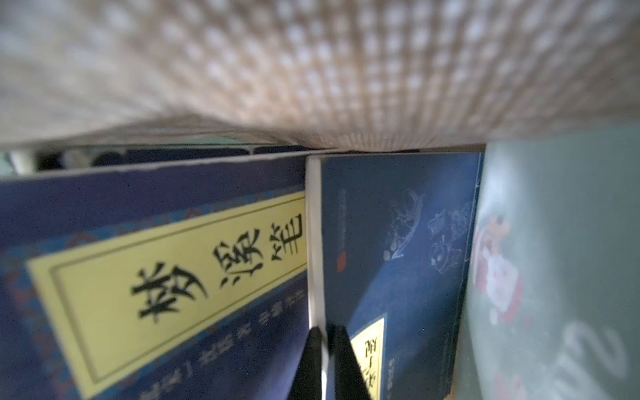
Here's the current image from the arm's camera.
<question>I'm aiming for the blue book at <392, 206>: left or right from here? Return JSON.</question>
<answer>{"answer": "right"}</answer>
<question>Estimate how much forward motion is left before the fingertips draw level with the blue book at <392, 206>. Give it in cm. Return JSON.</question>
<answer>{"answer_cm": 3.3}</answer>
<question>In the image, to point at the blue book at <392, 206>, up or down for the end effector? Return JSON.</question>
<answer>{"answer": "up"}</answer>
